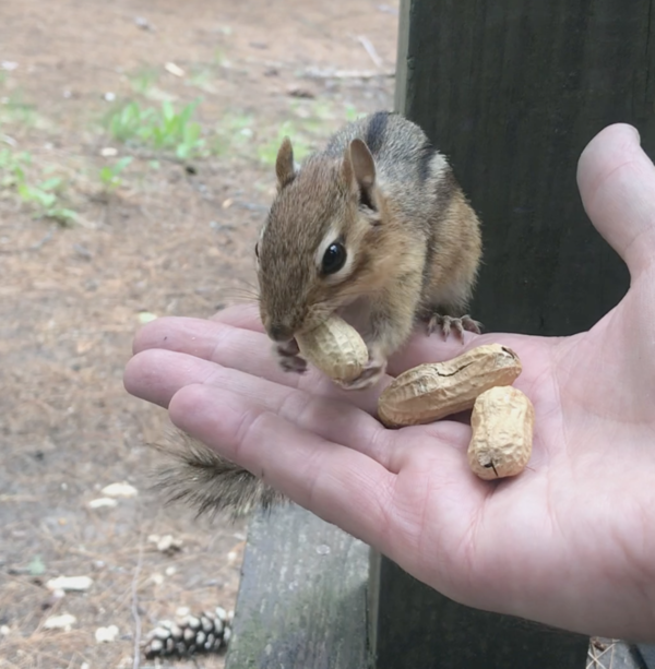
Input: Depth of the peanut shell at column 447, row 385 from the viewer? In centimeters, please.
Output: Around 34.5 centimeters.
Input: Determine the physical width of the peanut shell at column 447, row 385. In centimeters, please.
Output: 1.4 centimeters wide.
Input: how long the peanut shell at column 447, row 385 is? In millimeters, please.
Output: 41 millimeters, roughly.
